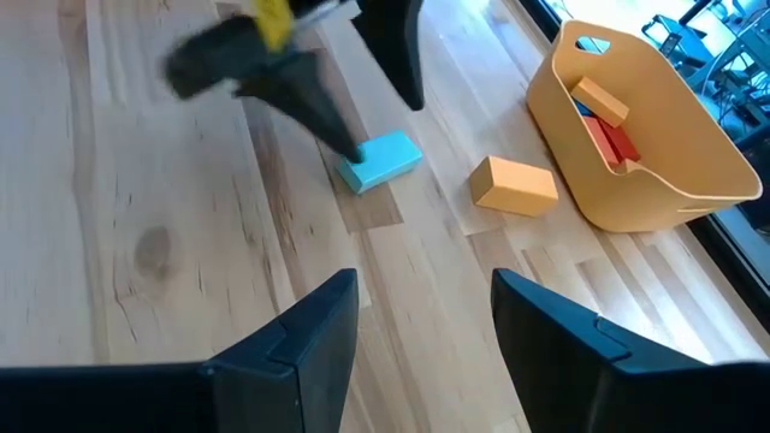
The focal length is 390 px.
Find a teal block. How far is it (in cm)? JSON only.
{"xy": [391, 152], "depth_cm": 28.5}
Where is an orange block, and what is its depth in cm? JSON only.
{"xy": [511, 185], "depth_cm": 29.3}
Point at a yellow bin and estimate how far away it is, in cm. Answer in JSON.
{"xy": [691, 178], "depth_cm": 37.0}
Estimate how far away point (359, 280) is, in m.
0.242
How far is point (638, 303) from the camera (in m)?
0.320
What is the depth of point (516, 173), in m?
0.302
